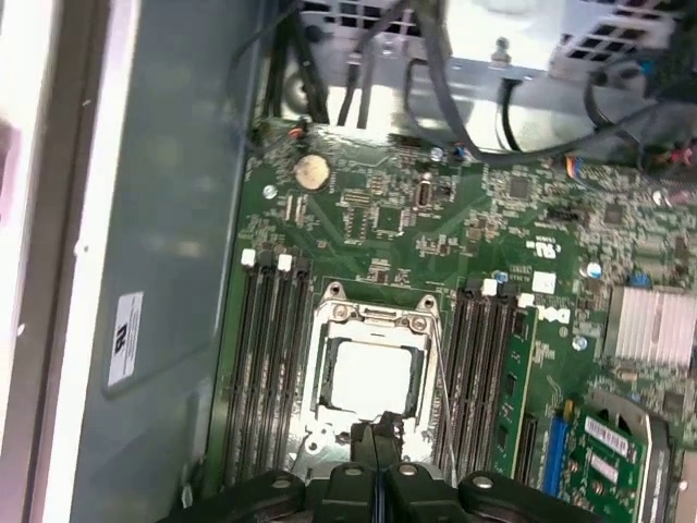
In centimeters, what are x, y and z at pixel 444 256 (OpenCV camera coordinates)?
(5.9, -0.7, 25.9)

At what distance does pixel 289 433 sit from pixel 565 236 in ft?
0.669

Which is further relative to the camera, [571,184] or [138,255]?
[571,184]

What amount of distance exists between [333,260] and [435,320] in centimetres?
6.9

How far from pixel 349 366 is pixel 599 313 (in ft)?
0.507

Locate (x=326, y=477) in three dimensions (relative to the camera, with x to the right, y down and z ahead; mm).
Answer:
(-6, 56, 115)

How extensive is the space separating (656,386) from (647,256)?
0.079 metres

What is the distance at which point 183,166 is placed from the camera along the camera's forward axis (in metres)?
0.177

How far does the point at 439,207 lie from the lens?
0.850 ft

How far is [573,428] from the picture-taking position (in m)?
0.242

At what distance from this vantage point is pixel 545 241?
0.849 ft

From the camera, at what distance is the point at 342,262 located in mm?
259

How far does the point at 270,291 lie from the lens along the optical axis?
257 mm

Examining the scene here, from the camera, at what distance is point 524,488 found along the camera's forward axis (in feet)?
0.339

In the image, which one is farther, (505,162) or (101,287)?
(505,162)

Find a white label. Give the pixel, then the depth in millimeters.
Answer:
(127,339), 150 millimeters

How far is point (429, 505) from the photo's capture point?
0.310 feet

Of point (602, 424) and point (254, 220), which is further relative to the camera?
point (254, 220)
